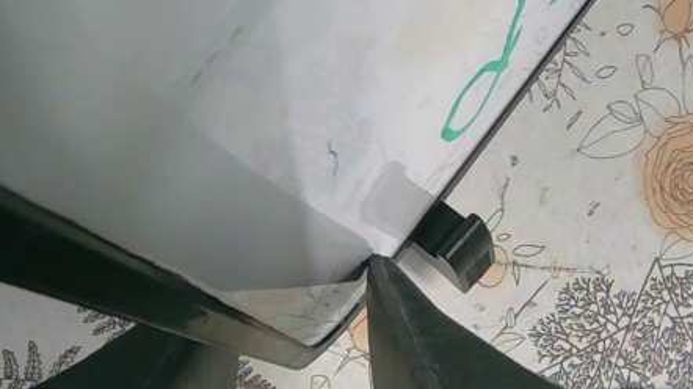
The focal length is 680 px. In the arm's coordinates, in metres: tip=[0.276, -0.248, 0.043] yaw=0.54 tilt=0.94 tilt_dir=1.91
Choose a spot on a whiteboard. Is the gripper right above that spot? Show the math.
Whiteboard: at (199, 10)
Going straight down, the gripper lands at: (306, 267)
Error right in the image ≈ -0.034 m
Error up in the image ≈ 0.027 m
Image right, in the arm's axes = (cos(yaw), sin(yaw)) = (cos(0.54), sin(0.54)) = (0.858, 0.514)
Image up, in the arm's axes = (-sin(yaw), cos(yaw)) = (-0.514, 0.858)
Move = error right × image right + error up × image up = -0.034 × (0.858, 0.514) + 0.027 × (-0.514, 0.858) = (-0.043, 0.006) m
Target = tip + move = (0.276, -0.248) + (-0.043, 0.006) = (0.233, -0.242) m
Distance to move = √((-0.043)² + 0.006²) = 0.043 m
Lined up (within 0.02 m)? 0.043 ≥ 0.02, so no
